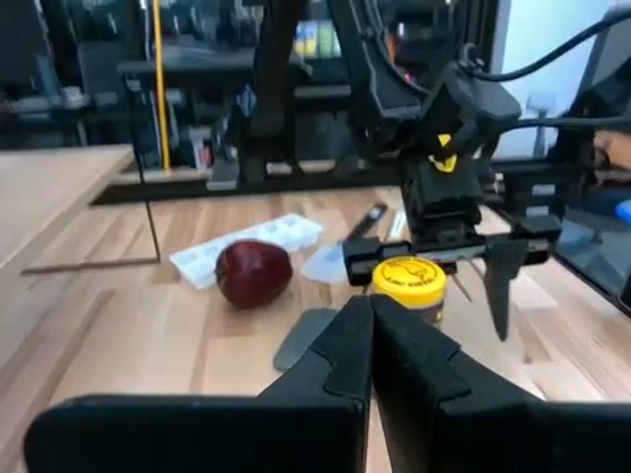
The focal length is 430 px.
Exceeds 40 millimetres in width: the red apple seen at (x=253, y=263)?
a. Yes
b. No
a
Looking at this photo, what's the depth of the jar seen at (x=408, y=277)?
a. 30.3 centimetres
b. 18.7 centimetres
a
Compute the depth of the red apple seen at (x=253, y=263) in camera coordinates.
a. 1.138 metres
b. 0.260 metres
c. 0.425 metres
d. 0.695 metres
c
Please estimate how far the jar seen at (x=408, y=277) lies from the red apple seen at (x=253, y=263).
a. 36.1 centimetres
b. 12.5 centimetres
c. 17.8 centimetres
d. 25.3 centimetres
c
